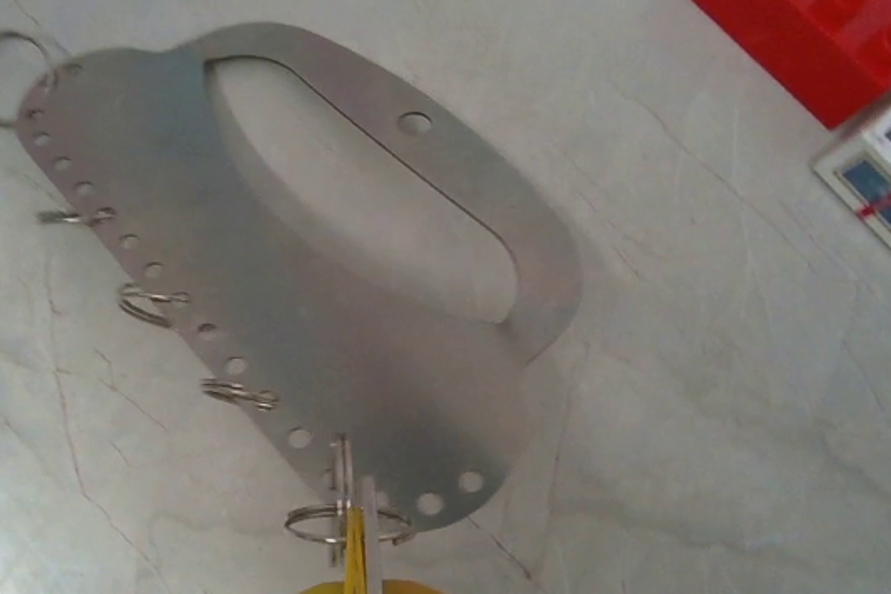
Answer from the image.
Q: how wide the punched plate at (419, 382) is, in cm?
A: approximately 9.0 cm
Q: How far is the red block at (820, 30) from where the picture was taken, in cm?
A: approximately 16.3 cm
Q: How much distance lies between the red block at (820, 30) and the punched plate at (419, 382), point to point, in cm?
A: approximately 13.4 cm
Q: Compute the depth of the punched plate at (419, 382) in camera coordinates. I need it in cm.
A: approximately 16.0 cm
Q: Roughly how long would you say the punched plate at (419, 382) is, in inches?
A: approximately 5.4 in
